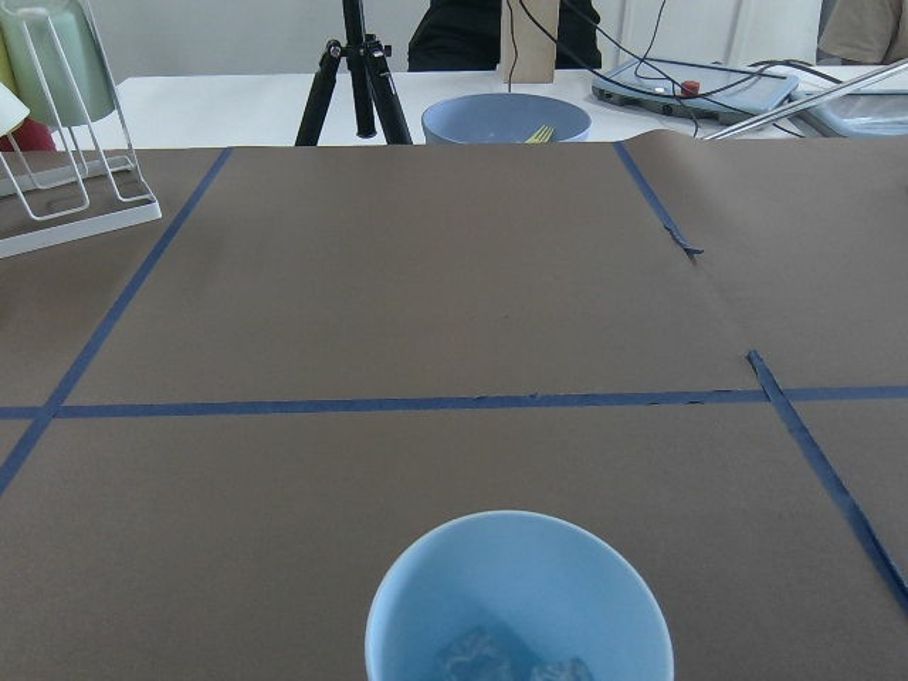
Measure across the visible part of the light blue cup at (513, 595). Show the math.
Actual size ~ 7.4 cm
Endpoints: (375, 595), (653, 595)
Apparent size = 653 - 375 = 278 px
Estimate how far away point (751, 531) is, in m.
0.295
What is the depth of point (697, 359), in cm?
39.4
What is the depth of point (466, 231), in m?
0.528
